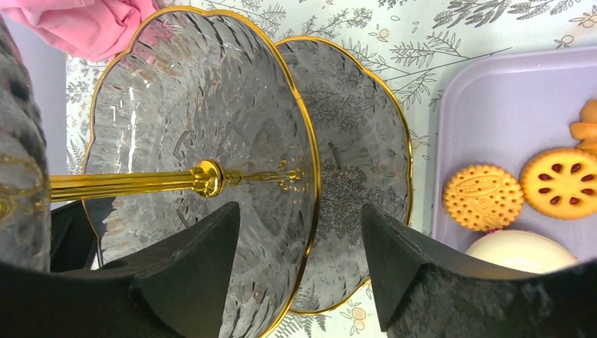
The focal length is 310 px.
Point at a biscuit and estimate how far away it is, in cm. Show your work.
Location: (484, 200)
Endpoints: (483, 165), (483, 230)
Apparent size = 230 - 165 = 65 px
Actual size ~ 4.6 cm
Distance = focal length * actual size / apparent size = 310 * 4.6 / 65 = 21.9 cm
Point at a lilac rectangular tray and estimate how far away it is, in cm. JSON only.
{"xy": [517, 96], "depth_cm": 21.0}
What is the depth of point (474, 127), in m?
0.22
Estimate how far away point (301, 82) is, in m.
0.29
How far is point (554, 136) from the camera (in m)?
0.20
